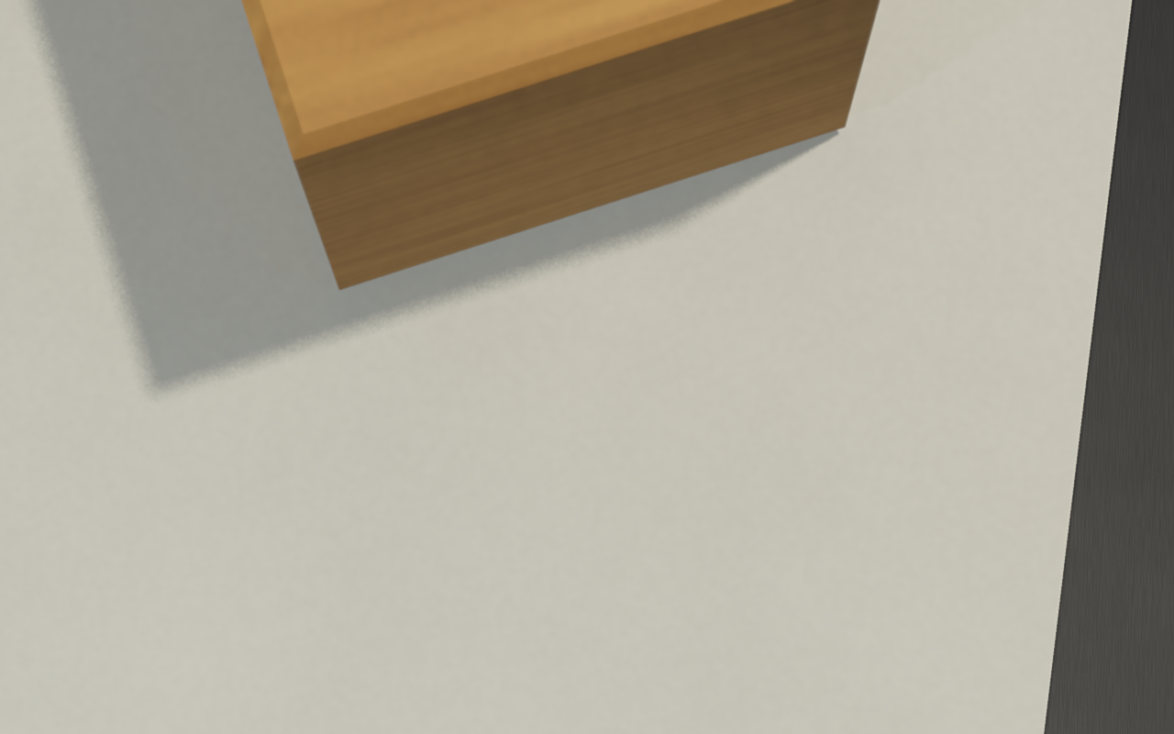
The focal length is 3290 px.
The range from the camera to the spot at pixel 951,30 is 0.256 meters.
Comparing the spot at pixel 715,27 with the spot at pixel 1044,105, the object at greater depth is the spot at pixel 1044,105.
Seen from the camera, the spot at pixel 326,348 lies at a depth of 0.251 meters.
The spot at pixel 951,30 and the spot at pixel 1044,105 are 0.009 meters apart.
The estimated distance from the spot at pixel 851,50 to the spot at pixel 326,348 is 0.048 meters.
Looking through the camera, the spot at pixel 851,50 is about 0.232 meters away.
